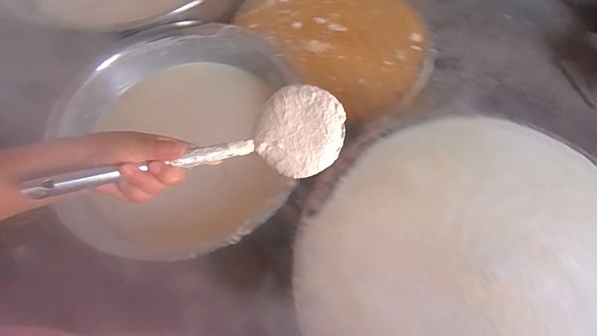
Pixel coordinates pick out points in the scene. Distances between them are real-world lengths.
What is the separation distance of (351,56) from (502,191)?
22.28 inches

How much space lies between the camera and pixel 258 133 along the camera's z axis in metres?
0.429

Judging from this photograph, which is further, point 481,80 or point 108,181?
point 481,80

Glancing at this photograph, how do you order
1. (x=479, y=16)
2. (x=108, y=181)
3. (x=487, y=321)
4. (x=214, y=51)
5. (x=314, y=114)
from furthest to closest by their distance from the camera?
(x=479, y=16), (x=214, y=51), (x=487, y=321), (x=314, y=114), (x=108, y=181)

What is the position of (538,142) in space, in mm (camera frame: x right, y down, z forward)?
(449, -47, 631)

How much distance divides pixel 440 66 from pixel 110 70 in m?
1.394

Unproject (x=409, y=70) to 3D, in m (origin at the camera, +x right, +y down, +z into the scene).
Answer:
(0.318, -0.278, 0.962)

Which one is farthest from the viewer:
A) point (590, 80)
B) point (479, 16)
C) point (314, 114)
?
point (479, 16)

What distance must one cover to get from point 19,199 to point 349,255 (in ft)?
1.439

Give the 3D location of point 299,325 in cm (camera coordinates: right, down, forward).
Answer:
(0.2, 24.2, 52.1)

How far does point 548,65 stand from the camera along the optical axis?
1587 mm

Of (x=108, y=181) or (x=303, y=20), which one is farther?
(x=303, y=20)

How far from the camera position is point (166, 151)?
34.5 centimetres

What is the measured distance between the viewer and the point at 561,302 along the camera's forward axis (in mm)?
519

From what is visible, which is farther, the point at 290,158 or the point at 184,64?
the point at 184,64

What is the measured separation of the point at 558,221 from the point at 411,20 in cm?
71.1

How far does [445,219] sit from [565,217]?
0.212 meters

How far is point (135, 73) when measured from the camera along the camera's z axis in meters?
0.835

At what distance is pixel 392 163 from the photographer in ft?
2.025

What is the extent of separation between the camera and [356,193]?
60.1 cm

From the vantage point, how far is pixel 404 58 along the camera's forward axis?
979mm

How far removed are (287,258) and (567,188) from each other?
0.512 metres

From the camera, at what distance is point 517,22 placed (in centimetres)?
168.8
